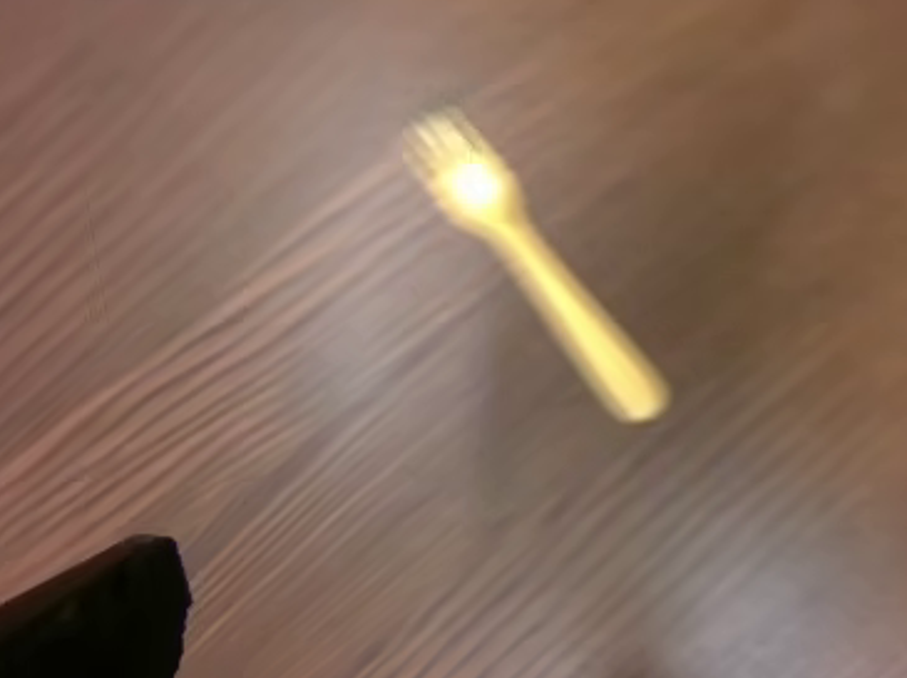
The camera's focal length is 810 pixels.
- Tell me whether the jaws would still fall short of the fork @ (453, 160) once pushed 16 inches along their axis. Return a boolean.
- False
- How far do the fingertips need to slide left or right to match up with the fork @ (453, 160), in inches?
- My estimate is 1.8 inches to the left.
